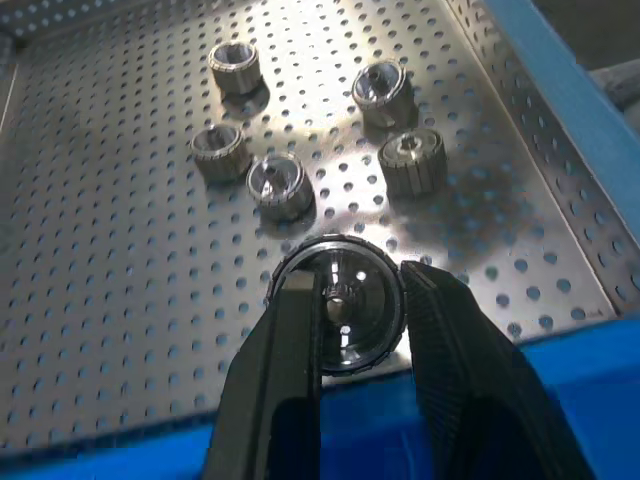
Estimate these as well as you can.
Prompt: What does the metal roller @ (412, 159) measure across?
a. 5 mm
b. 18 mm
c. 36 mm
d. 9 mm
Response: c

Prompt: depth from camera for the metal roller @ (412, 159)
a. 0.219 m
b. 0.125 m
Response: a

